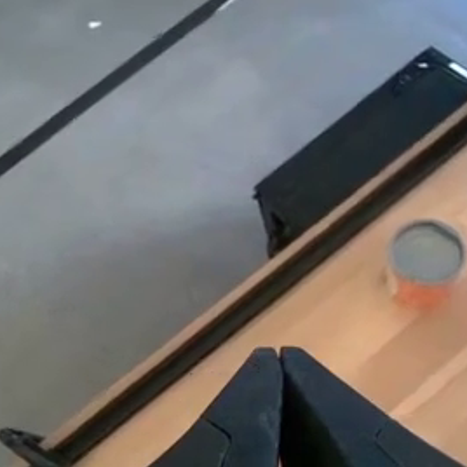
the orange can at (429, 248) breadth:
63 millimeters
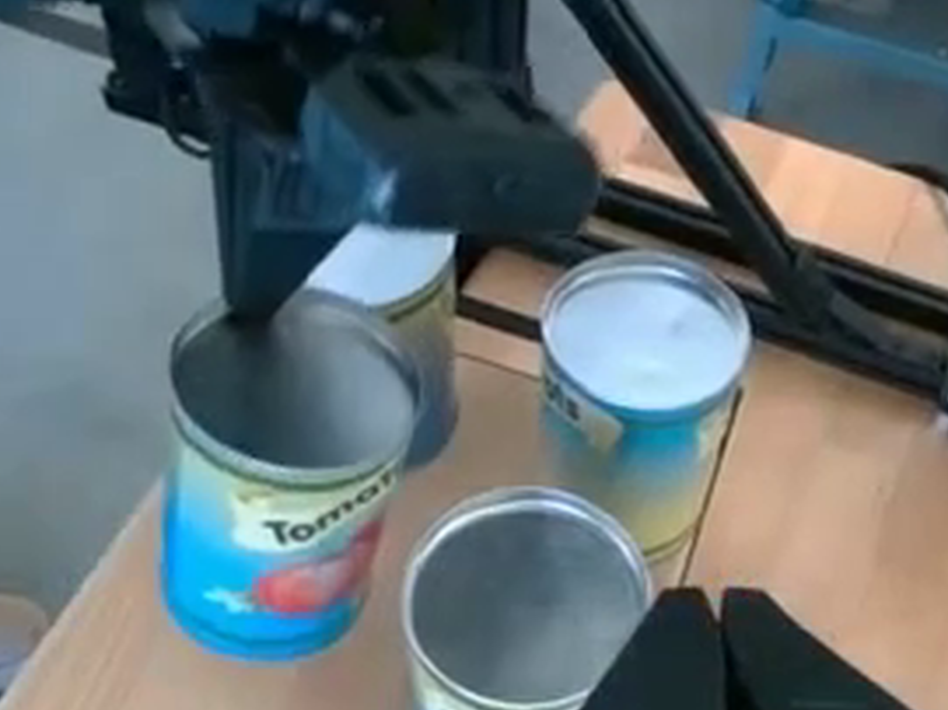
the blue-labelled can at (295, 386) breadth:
58 millimeters
